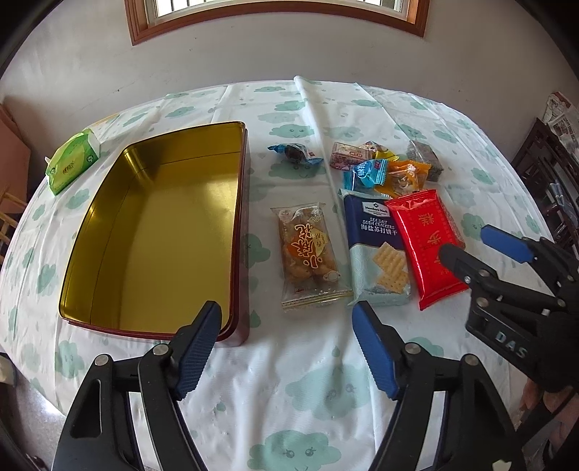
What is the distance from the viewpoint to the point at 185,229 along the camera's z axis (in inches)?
8.49

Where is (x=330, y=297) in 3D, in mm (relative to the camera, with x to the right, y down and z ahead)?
(34, 40, 171)

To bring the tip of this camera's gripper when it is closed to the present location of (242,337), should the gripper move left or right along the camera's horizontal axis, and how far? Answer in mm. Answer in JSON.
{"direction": "left", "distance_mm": 32}

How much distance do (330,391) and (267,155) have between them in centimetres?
27.3

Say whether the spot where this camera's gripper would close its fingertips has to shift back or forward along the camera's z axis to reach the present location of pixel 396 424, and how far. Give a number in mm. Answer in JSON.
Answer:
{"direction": "back", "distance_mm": 90}

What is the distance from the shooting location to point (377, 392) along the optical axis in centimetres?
13.7

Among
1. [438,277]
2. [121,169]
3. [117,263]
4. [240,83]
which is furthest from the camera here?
[240,83]

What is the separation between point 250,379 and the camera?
146mm

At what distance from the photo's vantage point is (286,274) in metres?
0.180

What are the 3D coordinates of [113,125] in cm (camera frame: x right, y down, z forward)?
(-46.4, -32.0, 39.0)

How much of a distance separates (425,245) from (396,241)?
0.029m

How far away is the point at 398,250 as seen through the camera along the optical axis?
0.187m

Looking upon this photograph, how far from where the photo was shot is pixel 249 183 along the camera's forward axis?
9.57 inches

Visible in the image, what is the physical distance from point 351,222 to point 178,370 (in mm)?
181

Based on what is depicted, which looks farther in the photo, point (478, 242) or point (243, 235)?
point (478, 242)

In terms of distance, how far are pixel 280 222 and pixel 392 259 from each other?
10.6 centimetres

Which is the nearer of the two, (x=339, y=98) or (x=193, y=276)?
(x=193, y=276)

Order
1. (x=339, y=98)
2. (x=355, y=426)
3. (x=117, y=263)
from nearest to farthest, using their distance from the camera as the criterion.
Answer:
1. (x=355, y=426)
2. (x=117, y=263)
3. (x=339, y=98)

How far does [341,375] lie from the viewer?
148 millimetres

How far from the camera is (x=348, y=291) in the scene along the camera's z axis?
17.5 centimetres

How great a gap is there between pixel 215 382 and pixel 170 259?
123 millimetres

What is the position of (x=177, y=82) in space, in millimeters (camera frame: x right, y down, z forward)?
(-610, -906, 869)

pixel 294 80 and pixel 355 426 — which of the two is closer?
pixel 355 426

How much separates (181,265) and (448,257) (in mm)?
227

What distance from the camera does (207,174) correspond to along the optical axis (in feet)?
0.847

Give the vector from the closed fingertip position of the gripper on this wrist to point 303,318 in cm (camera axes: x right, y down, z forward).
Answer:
(1.2, 2.3, 4.1)

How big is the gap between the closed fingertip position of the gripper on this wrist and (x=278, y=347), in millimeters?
53
